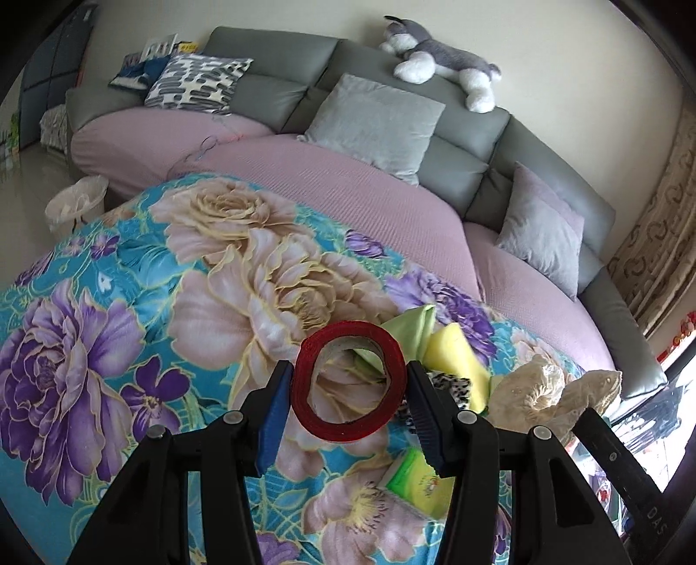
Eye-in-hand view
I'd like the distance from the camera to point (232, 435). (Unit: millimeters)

67 mm

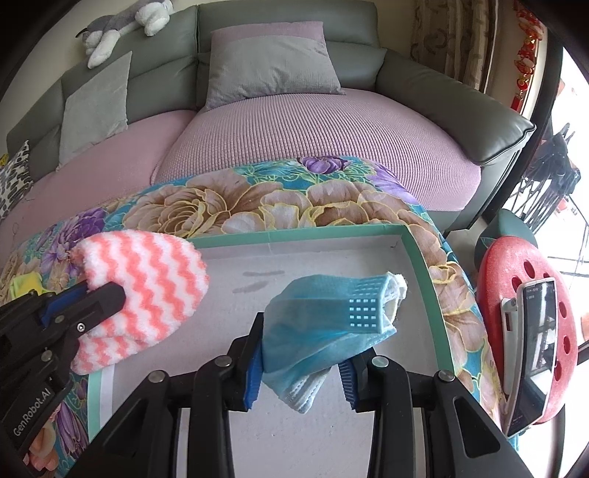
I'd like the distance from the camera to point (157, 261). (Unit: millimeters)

126 mm

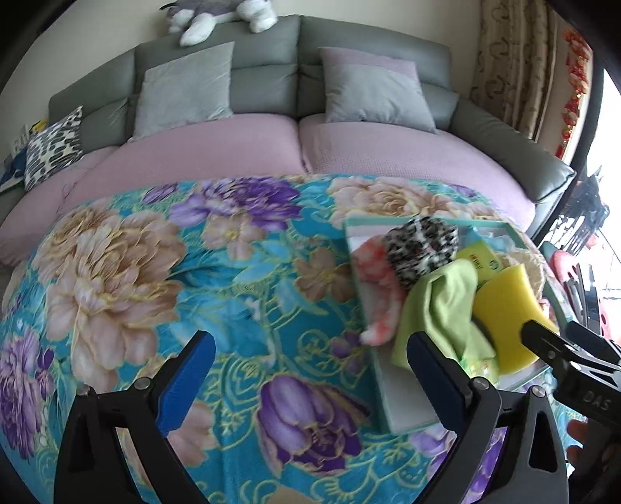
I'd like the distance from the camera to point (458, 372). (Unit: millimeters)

71 mm

